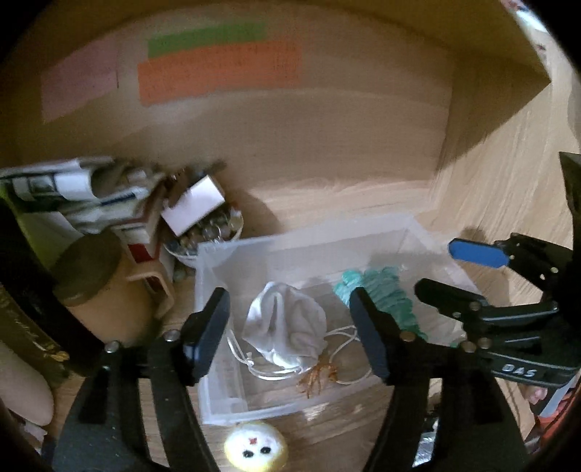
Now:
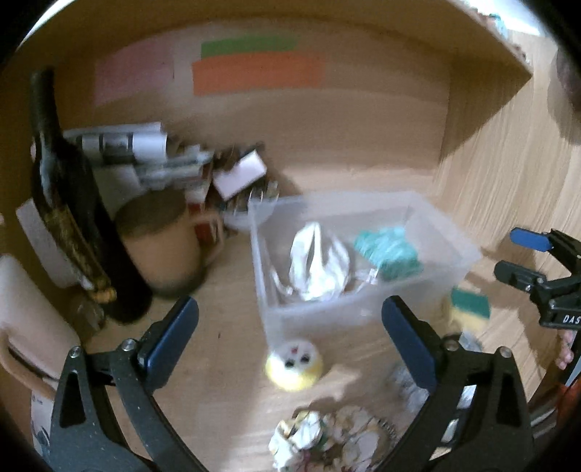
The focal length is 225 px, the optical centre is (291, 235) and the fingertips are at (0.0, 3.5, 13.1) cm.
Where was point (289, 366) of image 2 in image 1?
[248, 456]
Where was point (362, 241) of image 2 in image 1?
[344, 286]
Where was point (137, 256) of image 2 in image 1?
[79, 318]
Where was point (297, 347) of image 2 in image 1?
[257, 437]
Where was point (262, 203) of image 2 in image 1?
[217, 246]
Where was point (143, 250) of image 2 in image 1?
[84, 312]
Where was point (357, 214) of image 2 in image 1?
[337, 249]
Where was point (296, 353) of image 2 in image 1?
[255, 444]
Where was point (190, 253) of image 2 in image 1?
[134, 311]
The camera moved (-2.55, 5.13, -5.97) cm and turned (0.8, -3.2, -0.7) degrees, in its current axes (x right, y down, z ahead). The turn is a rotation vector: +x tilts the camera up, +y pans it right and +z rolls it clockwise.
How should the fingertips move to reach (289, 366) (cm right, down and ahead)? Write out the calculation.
Match in image 1: (248, 456)
Lens distortion: too large to triangulate
Depth by eye ≈ 15.4 cm
Right of the camera ≈ -0.1 cm
Down from the camera ≈ 10.2 cm
From the fingertips = (right, down, depth) - fingertips = (-0.1, 10.2, 15.4) - (0.0, 3.5, 13.1) = (-0.1, 6.7, 2.3) cm
Between the fingers? no
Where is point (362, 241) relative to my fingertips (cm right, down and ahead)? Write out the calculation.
Match in image 1: (344, 286)
Lens distortion: small
Without the rotation = (344, 286) rotated by (-0.8, 3.2, 0.7) degrees = (357, 291)
Parallax in y = 291 - 241 = 50 px
Pixels from centre = 291 - 235 = 56 px
Depth = (focal length · move down - pixels from centre · move ahead) / parallax = (225 · 5.13 - 56 · (-5.97)) / 50 = (1154.25 - (-334.32)) / 50 = 1488.57 / 50 = 29.8 cm
Right of the camera ≈ 9.9 cm
Down from the camera ≈ 0.9 cm
From the fingertips = (right, down, depth) - fingertips = (9.9, 0.9, 29.8) - (0.0, 3.5, 13.1) = (9.9, -2.6, 16.7) cm
Between the fingers? no
